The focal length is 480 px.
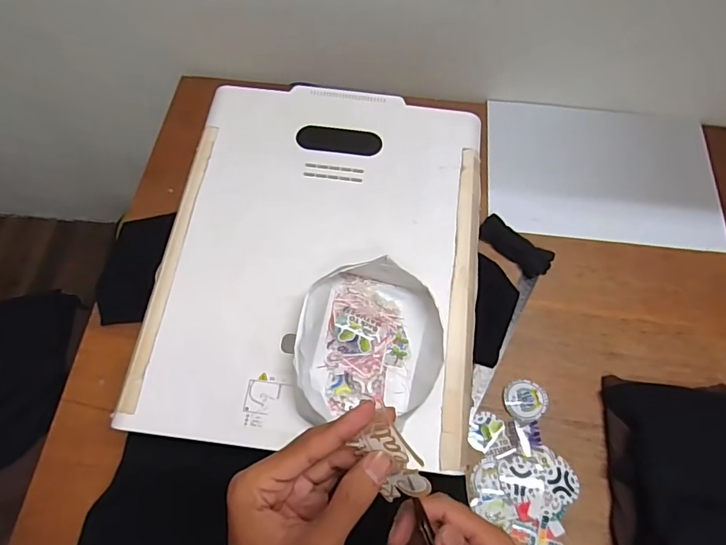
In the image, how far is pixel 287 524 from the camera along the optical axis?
28.0 cm

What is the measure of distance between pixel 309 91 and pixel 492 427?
22.42 inches

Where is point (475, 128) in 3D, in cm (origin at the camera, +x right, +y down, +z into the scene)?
(16.5, -21.1, 69.9)

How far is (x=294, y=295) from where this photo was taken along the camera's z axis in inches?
23.57

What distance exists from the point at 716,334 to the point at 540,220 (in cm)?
38.0

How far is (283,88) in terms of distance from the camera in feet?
2.39

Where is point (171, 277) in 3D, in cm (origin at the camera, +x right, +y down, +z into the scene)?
(-24.3, 0.6, 60.6)

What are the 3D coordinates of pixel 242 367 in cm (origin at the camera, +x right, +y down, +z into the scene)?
(-14.2, 11.2, 56.1)

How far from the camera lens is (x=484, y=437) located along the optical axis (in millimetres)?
696

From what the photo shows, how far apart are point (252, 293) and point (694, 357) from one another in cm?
67.6

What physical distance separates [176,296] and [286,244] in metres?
0.15

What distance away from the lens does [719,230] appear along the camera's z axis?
2.727 feet

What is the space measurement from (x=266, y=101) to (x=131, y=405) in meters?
0.45

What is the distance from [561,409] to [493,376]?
10.8 cm

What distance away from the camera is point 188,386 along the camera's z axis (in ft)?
1.82

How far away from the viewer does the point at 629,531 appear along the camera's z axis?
62.6cm

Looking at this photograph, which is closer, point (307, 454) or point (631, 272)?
point (307, 454)

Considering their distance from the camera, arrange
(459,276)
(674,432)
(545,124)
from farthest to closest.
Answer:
(545,124)
(674,432)
(459,276)

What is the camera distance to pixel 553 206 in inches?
39.37

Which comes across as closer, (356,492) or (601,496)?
(356,492)

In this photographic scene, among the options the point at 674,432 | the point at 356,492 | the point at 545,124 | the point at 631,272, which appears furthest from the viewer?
the point at 545,124

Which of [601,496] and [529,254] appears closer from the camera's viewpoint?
[601,496]

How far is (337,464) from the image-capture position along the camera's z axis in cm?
31.0
